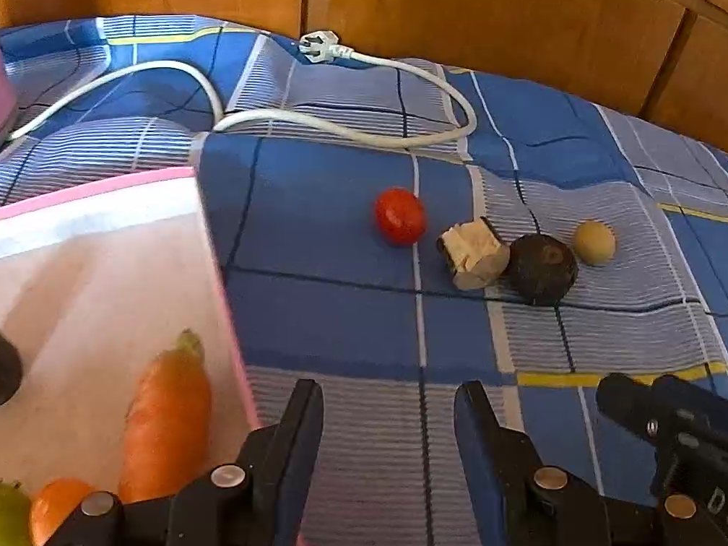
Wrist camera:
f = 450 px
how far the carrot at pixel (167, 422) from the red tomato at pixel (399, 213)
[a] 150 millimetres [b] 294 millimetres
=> a
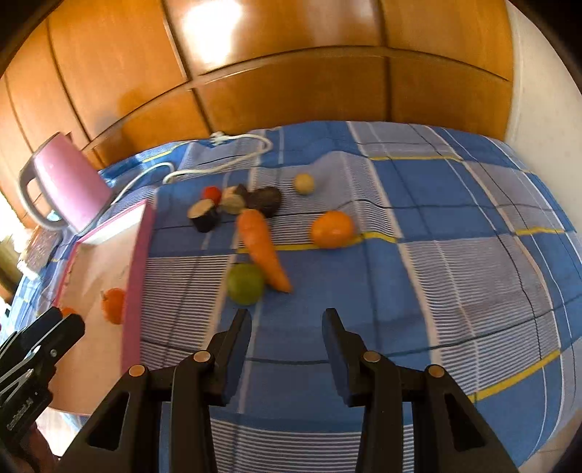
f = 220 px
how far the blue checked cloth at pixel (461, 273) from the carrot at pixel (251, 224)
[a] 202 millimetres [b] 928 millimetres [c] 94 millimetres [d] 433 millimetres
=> a
